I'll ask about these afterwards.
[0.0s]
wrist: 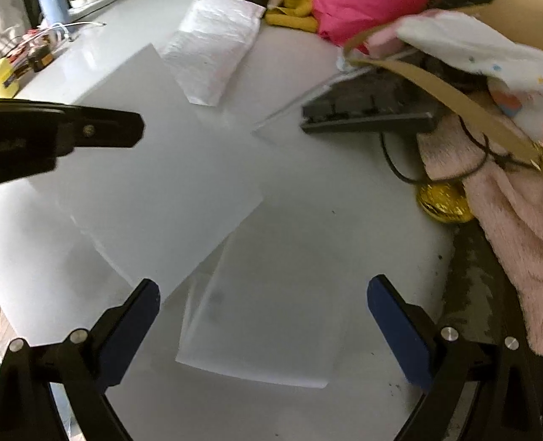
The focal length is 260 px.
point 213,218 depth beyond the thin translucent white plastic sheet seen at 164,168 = 3 cm.
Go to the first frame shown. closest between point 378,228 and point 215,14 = Point 378,228.
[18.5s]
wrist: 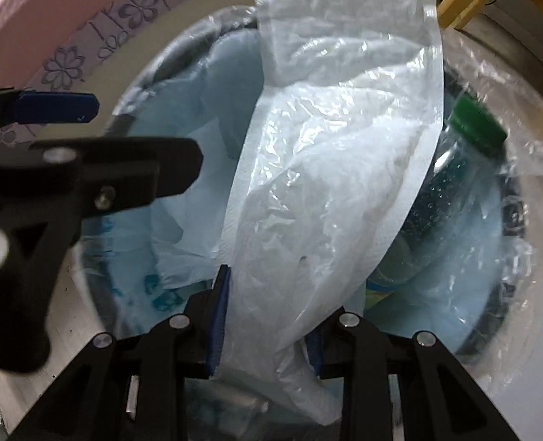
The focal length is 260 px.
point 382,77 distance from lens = 11 cm.
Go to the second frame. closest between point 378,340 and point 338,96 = Point 378,340.
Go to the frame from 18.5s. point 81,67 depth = 29 cm.
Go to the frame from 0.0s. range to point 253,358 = 14 cm.
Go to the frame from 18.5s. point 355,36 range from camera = 11 cm.
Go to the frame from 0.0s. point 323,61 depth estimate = 30 cm.
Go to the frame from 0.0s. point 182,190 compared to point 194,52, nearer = Point 182,190.
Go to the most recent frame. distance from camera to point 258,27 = 13 cm.
